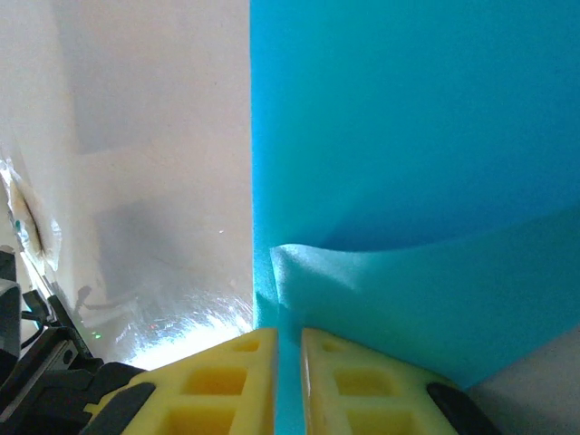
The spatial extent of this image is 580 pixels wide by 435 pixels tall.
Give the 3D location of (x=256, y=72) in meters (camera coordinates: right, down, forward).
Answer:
(-0.007, -0.031, 0.076)

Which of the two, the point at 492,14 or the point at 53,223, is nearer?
the point at 492,14

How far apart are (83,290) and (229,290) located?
0.836 ft

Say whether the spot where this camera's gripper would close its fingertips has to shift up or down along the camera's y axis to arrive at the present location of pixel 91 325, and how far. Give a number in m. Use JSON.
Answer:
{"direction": "down", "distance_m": 0.070}

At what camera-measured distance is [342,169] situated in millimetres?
68

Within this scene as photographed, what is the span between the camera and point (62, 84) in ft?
0.578

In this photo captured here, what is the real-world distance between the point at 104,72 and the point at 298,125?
103mm

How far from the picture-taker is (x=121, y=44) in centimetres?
11.8

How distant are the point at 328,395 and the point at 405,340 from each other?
0.063 ft

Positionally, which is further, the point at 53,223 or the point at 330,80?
the point at 53,223

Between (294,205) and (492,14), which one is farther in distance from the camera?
(294,205)

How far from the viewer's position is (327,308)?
8.1 centimetres

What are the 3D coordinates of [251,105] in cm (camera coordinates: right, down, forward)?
(-0.8, -2.6, 8.2)

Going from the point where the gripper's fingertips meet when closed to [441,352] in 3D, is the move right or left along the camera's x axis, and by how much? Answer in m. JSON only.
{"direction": "right", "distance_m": 0.026}

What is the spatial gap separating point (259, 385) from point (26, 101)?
10.81 inches

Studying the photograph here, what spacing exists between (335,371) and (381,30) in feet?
0.199

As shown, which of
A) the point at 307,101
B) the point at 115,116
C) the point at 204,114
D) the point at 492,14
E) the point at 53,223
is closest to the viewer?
the point at 492,14

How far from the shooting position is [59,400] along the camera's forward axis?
130 mm

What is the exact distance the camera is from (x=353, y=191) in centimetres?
6.8

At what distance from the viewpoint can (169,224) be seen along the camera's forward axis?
0.135 meters

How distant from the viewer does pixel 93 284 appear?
27.1cm

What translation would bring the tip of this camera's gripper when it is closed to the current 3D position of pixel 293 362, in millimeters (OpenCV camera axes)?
(0, 6, 2)

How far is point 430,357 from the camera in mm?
66

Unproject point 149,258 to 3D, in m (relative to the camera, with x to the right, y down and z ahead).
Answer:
(-0.063, 0.019, 0.162)

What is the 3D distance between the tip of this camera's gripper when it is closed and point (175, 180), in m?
0.066

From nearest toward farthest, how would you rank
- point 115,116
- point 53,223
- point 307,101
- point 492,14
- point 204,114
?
point 492,14 → point 307,101 → point 204,114 → point 115,116 → point 53,223
